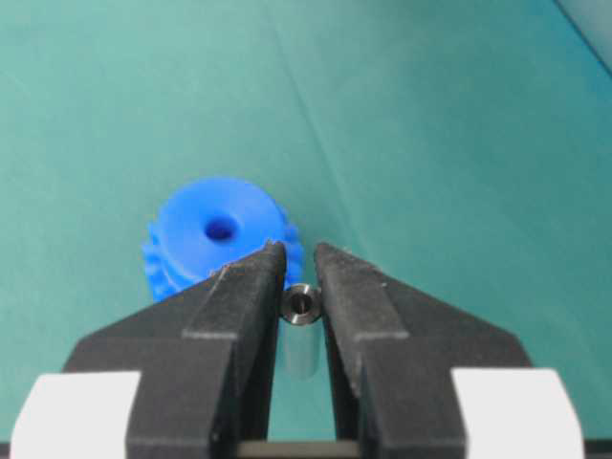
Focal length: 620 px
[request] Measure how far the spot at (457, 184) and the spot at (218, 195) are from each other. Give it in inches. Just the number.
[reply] 5.2
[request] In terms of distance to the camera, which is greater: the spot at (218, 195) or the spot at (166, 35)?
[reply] spot at (166, 35)
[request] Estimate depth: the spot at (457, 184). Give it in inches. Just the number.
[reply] 12.5
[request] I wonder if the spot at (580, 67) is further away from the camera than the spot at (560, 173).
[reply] yes
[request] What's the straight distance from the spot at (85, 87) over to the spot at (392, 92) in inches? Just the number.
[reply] 6.7
